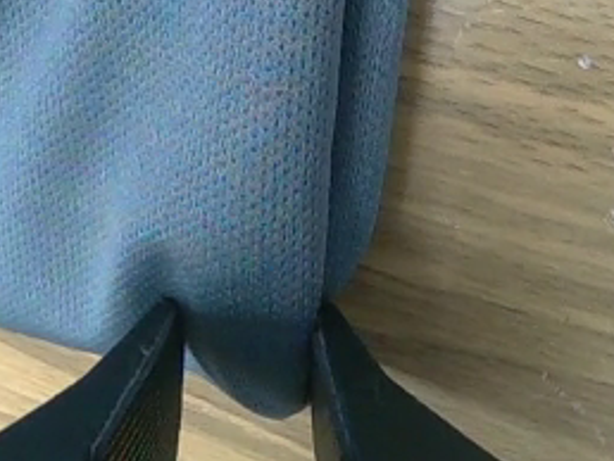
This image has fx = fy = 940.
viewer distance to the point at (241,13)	122 mm
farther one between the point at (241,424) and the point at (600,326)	the point at (241,424)
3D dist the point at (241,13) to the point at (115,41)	23 mm
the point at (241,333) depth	144 mm
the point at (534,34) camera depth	117 mm
